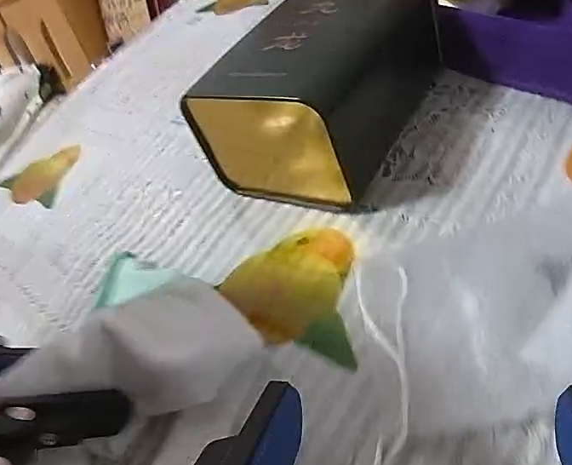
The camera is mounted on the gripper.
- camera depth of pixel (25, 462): 14.3 cm
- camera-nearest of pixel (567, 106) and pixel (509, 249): Pixel (509, 249)
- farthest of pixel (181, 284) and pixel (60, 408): Pixel (181, 284)
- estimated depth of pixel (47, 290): 27.3 cm
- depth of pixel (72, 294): 26.2 cm
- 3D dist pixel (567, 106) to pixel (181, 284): 19.9 cm
